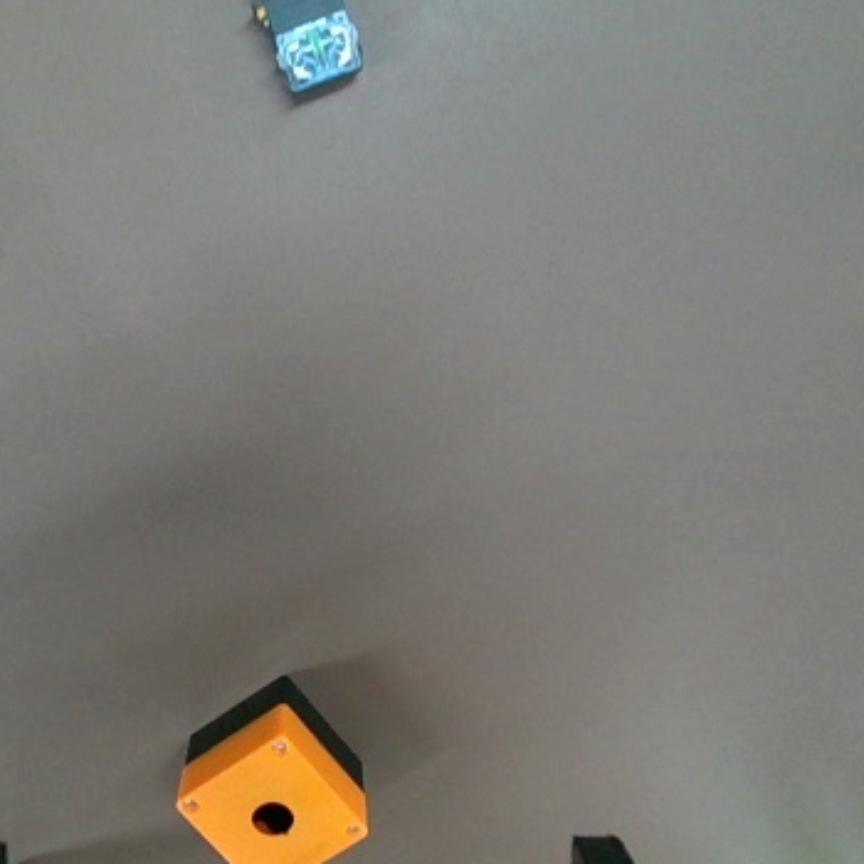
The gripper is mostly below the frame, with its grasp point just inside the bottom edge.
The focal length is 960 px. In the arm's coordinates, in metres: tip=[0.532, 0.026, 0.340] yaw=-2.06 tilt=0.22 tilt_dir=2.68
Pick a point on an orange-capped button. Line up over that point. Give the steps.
Orange-capped button: pixel (299, 1)
Where the gripper would land: (321, 405)
Error right in the picture ≈ -0.005 m
Error up in the picture ≈ 0.182 m
Picture right, in the arm's axes = (cos(yaw), sin(yaw)) = (cos(-2.06), sin(-2.06)) = (-0.470, -0.883)
Picture up, in the arm's axes = (-sin(yaw), cos(yaw)) = (0.883, -0.470)
Move = error right · picture right + error up · picture up = -0.005 · (-0.470, -0.883) + 0.182 · (0.883, -0.470) = (0.163, -0.081) m
New position = tip + move = (0.532, 0.026) + (0.163, -0.081) = (0.695, -0.055) m
Distance to move = √(0.163² + (-0.081)²) = 0.182 m
Lined up before moving (within 0.02 m)? 0.182 ≥ 0.02, so no
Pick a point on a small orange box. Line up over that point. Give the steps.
Small orange box: pixel (275, 818)
Where the gripper would land: (321, 405)
Error right in the picture ≈ -0.028 m
Error up in the picture ≈ -0.215 m
Picture right, in the arm's axes = (cos(yaw), sin(yaw)) = (cos(-2.06), sin(-2.06)) = (-0.470, -0.883)
Picture up, in the arm's axes = (-sin(yaw), cos(yaw)) = (0.883, -0.470)
Move = error right · picture right + error up · picture up = -0.028 · (-0.470, -0.883) + (-0.215) · (0.883, -0.470) = (-0.177, 0.126) m
New position = tip + move = (0.532, 0.026) + (-0.177, 0.126) = (0.355, 0.152) m
Distance to move = √((-0.177)² + 0.126²) = 0.217 m
Lined up before moving (within 0.02 m)? 0.217 ≥ 0.02, so no
